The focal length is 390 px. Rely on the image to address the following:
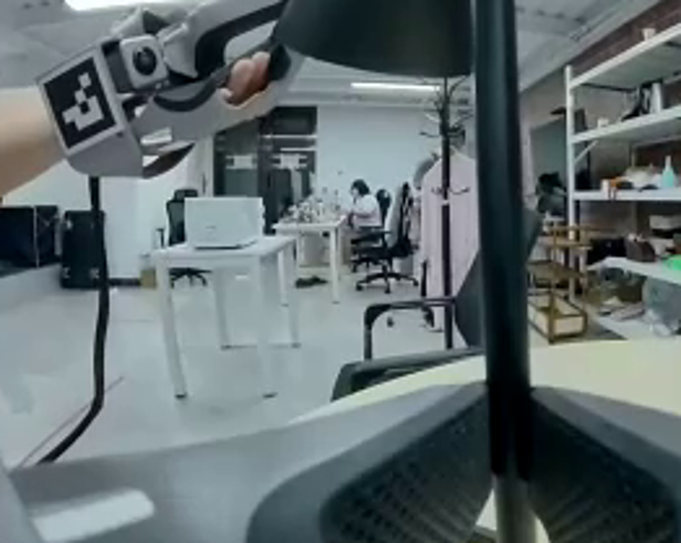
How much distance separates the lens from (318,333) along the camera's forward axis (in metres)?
3.122

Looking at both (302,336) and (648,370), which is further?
(302,336)

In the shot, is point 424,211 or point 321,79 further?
point 321,79

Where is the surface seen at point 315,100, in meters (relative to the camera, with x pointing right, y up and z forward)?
(-0.405, 2.094, 4.814)

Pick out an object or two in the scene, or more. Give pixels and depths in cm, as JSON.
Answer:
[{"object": "upright stem", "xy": [500, 66], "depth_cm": 8.1}]

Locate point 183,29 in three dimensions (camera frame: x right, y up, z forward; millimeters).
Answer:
(-123, 160, 261)

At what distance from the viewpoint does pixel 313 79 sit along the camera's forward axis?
469.8 cm

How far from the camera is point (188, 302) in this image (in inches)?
169.36

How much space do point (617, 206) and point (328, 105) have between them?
141.97 inches

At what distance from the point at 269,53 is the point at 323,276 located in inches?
185.02

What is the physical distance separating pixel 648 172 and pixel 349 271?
146.06 inches

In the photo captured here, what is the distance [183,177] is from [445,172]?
15.170ft

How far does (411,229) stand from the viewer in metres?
4.238

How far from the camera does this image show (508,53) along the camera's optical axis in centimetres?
8.2

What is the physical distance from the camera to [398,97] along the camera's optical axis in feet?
14.951

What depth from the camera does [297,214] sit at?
4.304m

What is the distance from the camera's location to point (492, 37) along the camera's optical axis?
0.075 metres

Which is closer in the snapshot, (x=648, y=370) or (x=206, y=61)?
(x=206, y=61)
